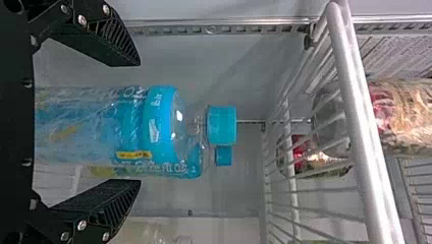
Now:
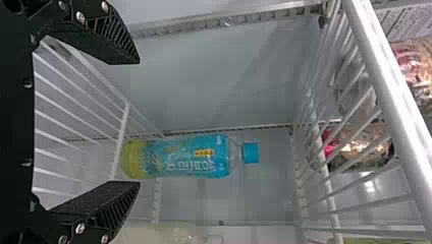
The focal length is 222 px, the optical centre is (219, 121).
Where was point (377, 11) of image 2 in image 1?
[360, 36]
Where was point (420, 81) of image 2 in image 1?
[390, 130]
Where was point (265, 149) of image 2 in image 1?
[237, 143]
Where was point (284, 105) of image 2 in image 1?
[260, 105]
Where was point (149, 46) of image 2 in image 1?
hidden
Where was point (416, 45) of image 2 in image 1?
[391, 91]
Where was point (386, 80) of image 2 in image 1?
[364, 143]
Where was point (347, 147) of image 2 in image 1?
[315, 157]
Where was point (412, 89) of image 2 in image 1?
[381, 135]
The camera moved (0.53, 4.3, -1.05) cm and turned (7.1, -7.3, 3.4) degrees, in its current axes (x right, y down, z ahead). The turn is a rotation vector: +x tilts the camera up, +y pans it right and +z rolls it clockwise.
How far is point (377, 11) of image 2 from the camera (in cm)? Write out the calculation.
Same point in image 1: (360, 36)
Lens distortion: small
With the camera's turn undone = (360, 36) rotated by (-7.1, 7.3, -3.4) degrees = (391, 51)
Disparity in y = 51 − 11 = 40 px
Pixels from centre = 51 − 121 = -70 px
Depth = (focal length × move down − pixels from centre × move ahead) / disparity = (222 × 4.3 − (-70) × (-1.05)) / 40 = (954.6 − 73.5) / 40 = 881.1 / 40 = 22.0 cm
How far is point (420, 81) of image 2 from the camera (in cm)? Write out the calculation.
Same point in image 1: (390, 130)
Lens distortion: small
With the camera's turn undone = (390, 130) rotated by (-7.1, 7.3, -3.4) degrees = (444, 148)
Disparity in y = 148 − 81 = 67 px
Pixels from centre = 148 − 121 = 27 px
Depth = (focal length × move down − pixels from centre × move ahead) / disparity = (222 × 4.3 − 27 × (-1.05)) / 67 = (954.6 − (-28.35)) / 67 = 982.95 / 67 = 14.7 cm
